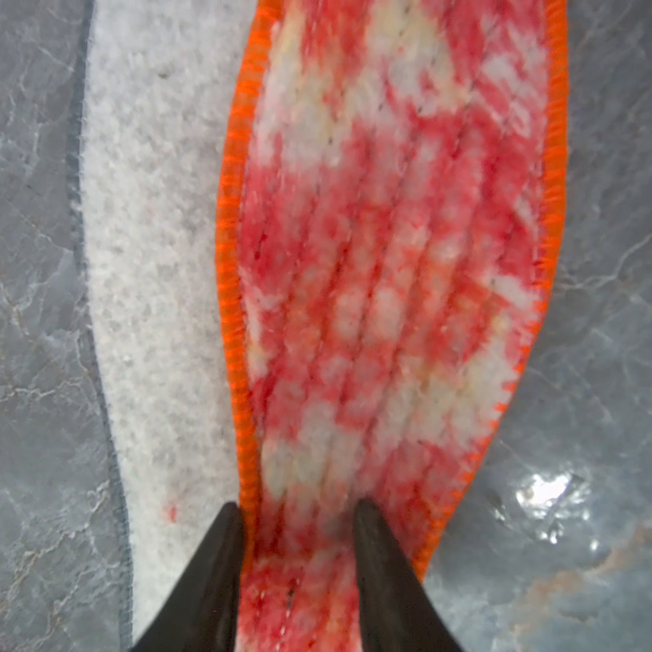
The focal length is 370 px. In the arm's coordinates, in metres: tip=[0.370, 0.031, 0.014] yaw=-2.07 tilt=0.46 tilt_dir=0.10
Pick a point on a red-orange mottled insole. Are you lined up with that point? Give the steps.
Red-orange mottled insole: at (393, 193)
Where the gripper would land: (296, 526)
Gap right in the image ≈ 0.022 m
Gap up in the image ≈ 0.076 m
Image right, in the arm's axes = (cos(yaw), sin(yaw)) = (cos(-2.07), sin(-2.07)) = (-0.479, -0.878)
Image up, in the arm's axes = (-sin(yaw), cos(yaw)) = (0.878, -0.479)
Move = gap right × image right + gap up × image up = 0.022 × (-0.479, -0.878) + 0.076 × (0.878, -0.479) = (0.056, -0.056) m
New position = tip + move = (0.370, 0.031) + (0.056, -0.056) = (0.426, -0.025) m
Length of the move = √(0.056² + (-0.056)²) = 0.079 m
Lined up (within 0.02 m)? 0.079 ≥ 0.02, so no
